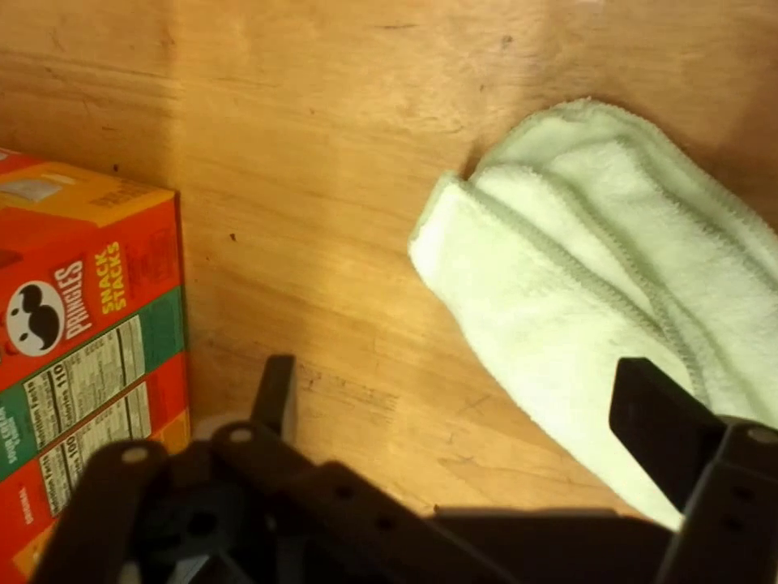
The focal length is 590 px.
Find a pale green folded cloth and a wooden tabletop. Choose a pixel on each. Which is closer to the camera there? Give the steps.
Pale green folded cloth: pixel (626, 299), depth ≈ 23.5 cm
Wooden tabletop: pixel (309, 163), depth ≈ 32.2 cm
Depths: 23.5 < 32.2
Closer: pale green folded cloth
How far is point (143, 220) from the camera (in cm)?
34.4
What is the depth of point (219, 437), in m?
0.114
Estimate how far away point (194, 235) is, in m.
0.377
